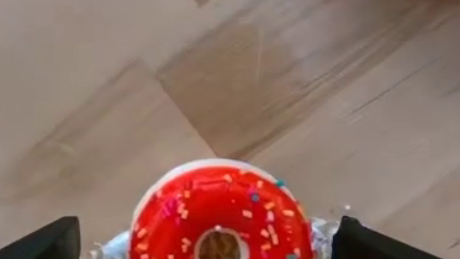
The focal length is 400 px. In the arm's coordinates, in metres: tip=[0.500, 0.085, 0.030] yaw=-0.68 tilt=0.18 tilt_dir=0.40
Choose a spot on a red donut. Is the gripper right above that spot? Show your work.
Red donut: pixel (221, 250)
Where the gripper would land: (212, 240)
Gap right in the picture ≈ 0.000 m
Gap up in the picture ≈ 0.003 m
Picture right, in the arm's axes = (cos(yaw), sin(yaw)) = (cos(-0.68), sin(-0.68)) = (0.778, -0.629)
Picture up, in the arm's axes = (-sin(yaw), cos(yaw)) = (0.629, 0.778)
Move = gap right × picture right + gap up × picture up = 0.000 × (0.778, -0.629) + 0.003 × (0.629, 0.778) = (0.002, 0.002) m
New position = tip + move = (0.500, 0.085) + (0.002, 0.002) = (0.502, 0.087) m
Distance to move = √(0.002² + 0.002²) = 0.003 m
Lined up (within 0.02 m)? 0.003 < 0.02, so yes
